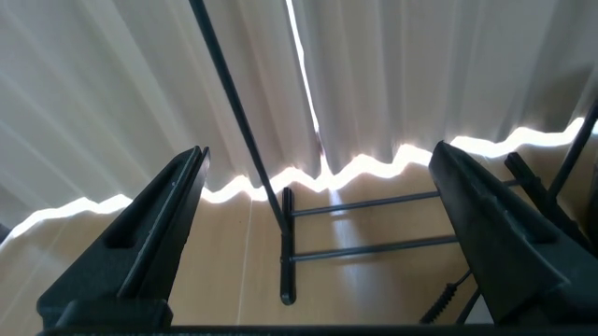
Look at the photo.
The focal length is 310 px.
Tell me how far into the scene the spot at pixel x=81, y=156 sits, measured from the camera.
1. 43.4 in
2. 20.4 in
1.

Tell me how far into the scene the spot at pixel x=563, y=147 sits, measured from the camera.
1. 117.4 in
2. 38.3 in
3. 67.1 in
2.

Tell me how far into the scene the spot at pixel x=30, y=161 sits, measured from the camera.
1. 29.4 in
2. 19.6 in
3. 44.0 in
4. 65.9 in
3.

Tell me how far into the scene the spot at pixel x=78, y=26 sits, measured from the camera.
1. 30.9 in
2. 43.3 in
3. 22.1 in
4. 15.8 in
1.

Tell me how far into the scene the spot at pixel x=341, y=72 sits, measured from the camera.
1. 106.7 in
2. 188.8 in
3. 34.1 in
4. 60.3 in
3.

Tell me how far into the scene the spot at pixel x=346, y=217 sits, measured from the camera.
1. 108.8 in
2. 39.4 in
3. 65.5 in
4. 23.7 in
2.

